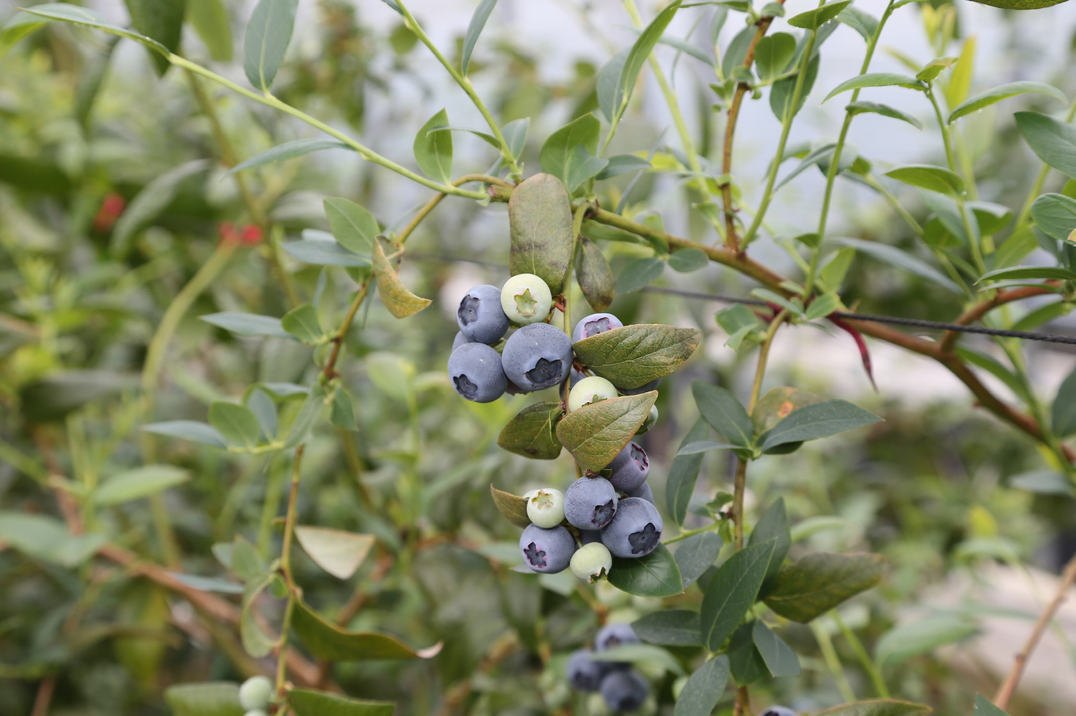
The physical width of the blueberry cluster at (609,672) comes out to 2.9 centimeters.
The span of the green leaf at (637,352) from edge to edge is 1.3 centimeters.
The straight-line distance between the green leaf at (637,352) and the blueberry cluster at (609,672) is 17.9 centimeters.
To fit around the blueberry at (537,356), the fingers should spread 1.5 centimeters.
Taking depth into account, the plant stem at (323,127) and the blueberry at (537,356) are 9.6 centimeters apart.
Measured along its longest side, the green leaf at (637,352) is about 2.5 centimeters.
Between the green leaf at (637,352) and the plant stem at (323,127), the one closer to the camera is the green leaf.
